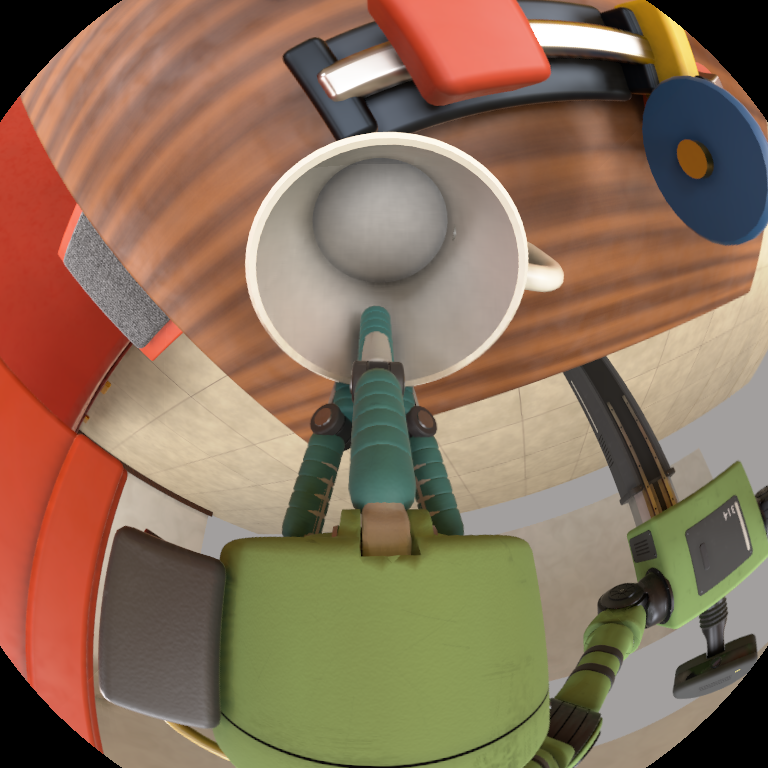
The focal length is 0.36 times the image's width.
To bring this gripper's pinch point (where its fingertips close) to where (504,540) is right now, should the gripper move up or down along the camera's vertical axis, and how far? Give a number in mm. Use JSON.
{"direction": "down", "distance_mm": 45}

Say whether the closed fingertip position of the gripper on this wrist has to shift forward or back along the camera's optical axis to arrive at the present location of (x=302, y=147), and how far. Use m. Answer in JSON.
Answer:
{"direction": "forward", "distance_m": 0.020}

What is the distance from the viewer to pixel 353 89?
0.084 metres

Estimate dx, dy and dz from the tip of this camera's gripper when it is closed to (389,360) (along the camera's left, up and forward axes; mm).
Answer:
(-6, -9, -35)

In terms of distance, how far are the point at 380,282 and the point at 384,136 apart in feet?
0.401

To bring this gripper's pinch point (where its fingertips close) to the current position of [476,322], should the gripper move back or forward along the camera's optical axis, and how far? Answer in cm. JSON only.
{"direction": "back", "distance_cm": 2.5}

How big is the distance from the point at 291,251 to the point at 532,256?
111 millimetres

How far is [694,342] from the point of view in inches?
45.87

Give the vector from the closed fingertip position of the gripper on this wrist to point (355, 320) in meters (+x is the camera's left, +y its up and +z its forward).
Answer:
(0.010, 0.015, 0.006)

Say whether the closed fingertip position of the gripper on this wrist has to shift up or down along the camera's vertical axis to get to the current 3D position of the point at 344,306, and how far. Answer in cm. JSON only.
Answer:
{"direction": "up", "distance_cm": 2.4}

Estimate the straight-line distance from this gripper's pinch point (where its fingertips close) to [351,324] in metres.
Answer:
0.017

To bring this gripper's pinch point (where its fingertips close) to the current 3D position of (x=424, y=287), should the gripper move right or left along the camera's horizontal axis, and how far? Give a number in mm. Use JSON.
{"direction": "right", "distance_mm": 27}

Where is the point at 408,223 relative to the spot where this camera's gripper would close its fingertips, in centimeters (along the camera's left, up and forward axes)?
(-1.9, 7.7, 1.4)

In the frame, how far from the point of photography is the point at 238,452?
196.1 centimetres

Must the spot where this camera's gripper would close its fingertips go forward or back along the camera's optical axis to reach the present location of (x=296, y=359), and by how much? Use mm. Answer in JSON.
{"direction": "back", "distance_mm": 32}

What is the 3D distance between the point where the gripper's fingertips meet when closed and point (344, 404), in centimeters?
3.7

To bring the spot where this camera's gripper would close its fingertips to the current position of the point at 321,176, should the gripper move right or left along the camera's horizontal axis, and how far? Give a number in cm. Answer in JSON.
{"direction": "left", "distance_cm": 2.0}

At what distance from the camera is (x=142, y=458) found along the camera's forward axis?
87.17 inches

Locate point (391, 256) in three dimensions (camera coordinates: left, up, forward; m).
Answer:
(-0.005, 0.078, 0.159)

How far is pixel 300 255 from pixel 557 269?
0.116 m
